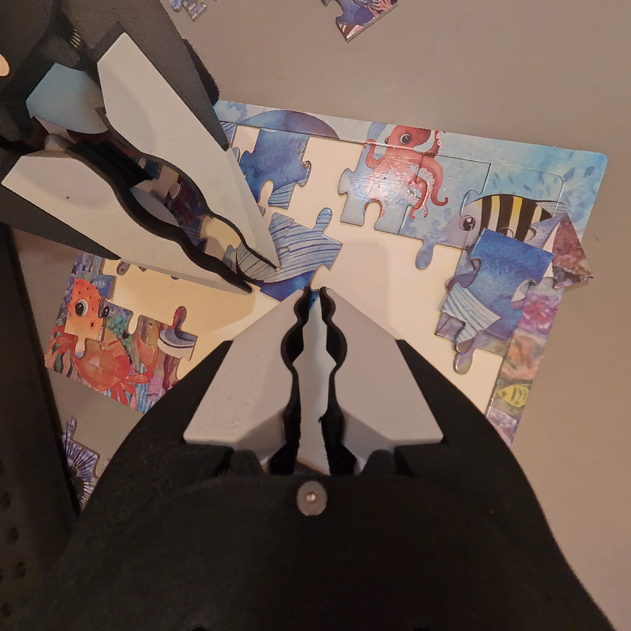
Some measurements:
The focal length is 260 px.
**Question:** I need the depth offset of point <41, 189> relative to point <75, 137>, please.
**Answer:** -22 millimeters

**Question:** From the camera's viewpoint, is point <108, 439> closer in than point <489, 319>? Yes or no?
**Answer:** no

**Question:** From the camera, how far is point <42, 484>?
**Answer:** 178 millimeters

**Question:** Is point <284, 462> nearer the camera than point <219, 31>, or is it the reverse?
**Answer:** point <284, 462>

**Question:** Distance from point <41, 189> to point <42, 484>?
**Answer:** 198 millimeters

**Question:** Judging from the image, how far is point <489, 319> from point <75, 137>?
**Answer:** 214 millimeters

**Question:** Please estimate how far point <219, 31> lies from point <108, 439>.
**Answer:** 293 millimeters

